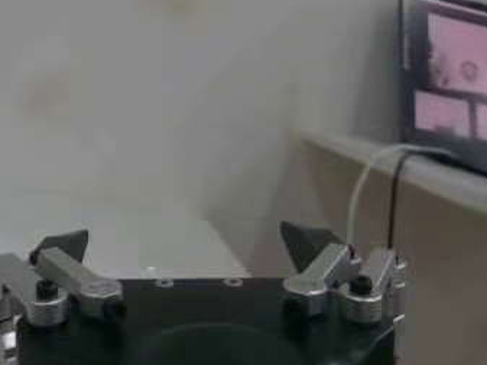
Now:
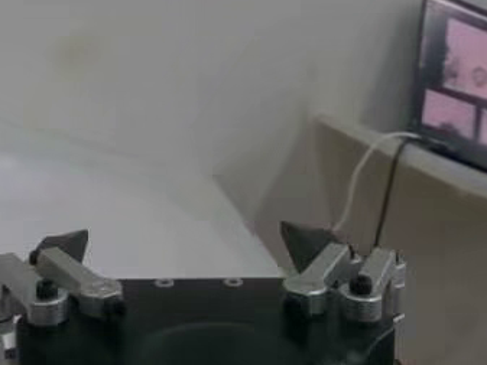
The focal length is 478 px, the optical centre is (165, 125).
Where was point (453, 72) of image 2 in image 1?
[440, 70]
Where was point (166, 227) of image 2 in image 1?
hidden
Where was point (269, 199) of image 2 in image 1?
[265, 227]
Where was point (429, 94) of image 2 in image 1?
[419, 96]
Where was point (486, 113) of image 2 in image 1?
[480, 108]
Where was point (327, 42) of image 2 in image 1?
[304, 54]
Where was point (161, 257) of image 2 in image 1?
hidden
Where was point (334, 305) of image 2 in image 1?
on the gripper
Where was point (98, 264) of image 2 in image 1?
out of view
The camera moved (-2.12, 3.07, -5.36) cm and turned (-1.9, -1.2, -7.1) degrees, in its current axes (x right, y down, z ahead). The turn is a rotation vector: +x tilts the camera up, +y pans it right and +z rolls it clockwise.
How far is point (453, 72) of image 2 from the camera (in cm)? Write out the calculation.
Same point in image 1: (440, 70)
Lens distortion: small
Corrected for the turn = (440, 70) rotated by (1.9, 1.2, 7.1) degrees = (460, 89)
Disparity in y = 89 − 72 = 17 px
Pixels from centre = 89 − 125 = -36 px
Depth = (focal length × move down − pixels from centre × move ahead) / disparity = (478 × 3.07 − (-36) × (-5.36)) / 17 = (1467.46 − 192.96) / 17 = 1274.5 / 17 = 75.0 cm
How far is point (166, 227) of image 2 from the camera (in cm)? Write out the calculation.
Same point in image 1: hidden, so can't triangulate
Estimated depth ≈ 48.2 cm
